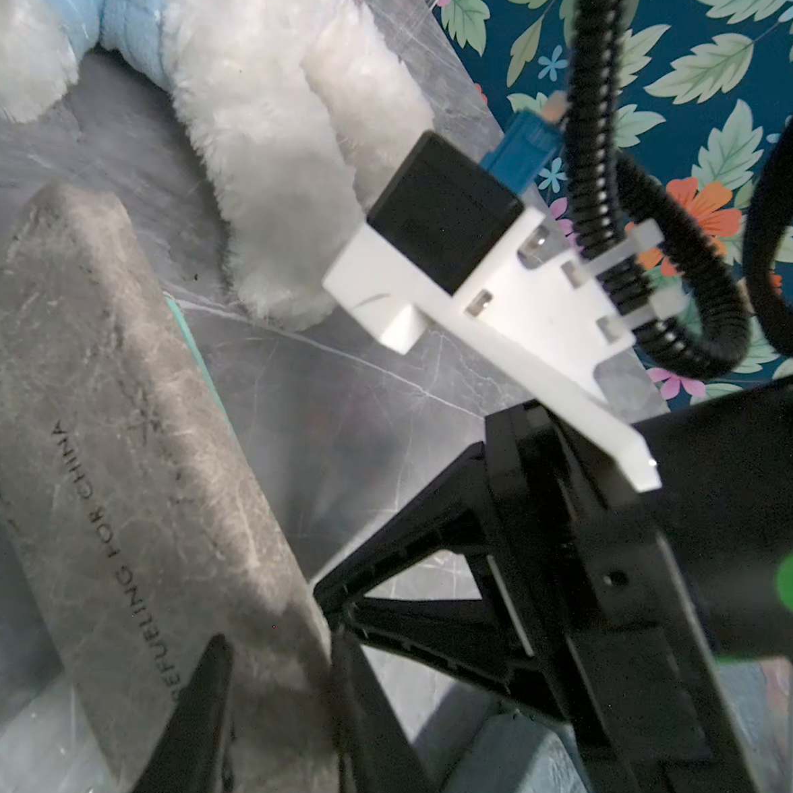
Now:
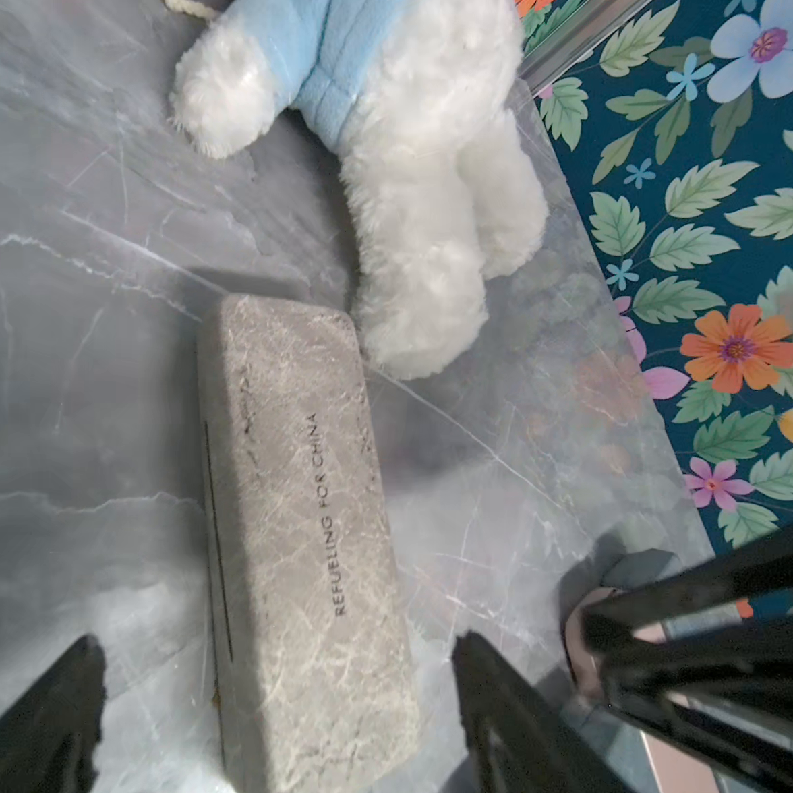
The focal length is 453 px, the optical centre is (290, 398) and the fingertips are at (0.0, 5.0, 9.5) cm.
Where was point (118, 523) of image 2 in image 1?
out of view
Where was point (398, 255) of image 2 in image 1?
[251, 190]
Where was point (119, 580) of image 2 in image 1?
out of view
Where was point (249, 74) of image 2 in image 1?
[21, 10]
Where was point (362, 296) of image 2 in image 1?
[231, 247]
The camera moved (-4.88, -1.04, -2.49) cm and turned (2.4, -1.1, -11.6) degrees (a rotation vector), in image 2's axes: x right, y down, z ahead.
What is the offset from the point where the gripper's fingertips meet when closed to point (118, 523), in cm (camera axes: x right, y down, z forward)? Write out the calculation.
Same point in image 1: out of view, so can't triangulate
Depth ≈ 15.5 cm
Right of the camera ≈ -5.9 cm
Down from the camera ≈ 4.0 cm
From the fingertips = (right, down, depth) - fingertips = (-5.9, 4.0, 15.5) - (0.0, 5.0, 9.5) = (-5.9, -1.0, 6.0) cm
Would closing now pinch that exact spot? no
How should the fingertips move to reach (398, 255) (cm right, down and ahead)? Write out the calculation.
Same point in image 1: (251, 190)
Lens distortion: small
Corrected for the turn = (251, 190) rotated by (-2.4, 1.1, 11.6) degrees = (300, 210)
Disparity in x = 300 - 398 = -98 px
Pixels from centre = 300 - 290 = 10 px
Depth = (focal length · move right - pixels from centre · move ahead) / disparity = (453 · (-4.88) - 10 · (-2.49)) / (-98) = (-2210.64 - (-24.9)) / (-98) = -2185.74 / (-98) = 22.3 cm
Right of the camera ≈ 5.3 cm
Down from the camera ≈ -6.6 cm
From the fingertips = (right, down, depth) - fingertips = (5.3, -6.6, 22.3) - (0.0, 5.0, 9.5) = (5.3, -11.6, 12.8) cm
Would closing now pinch that exact spot? no
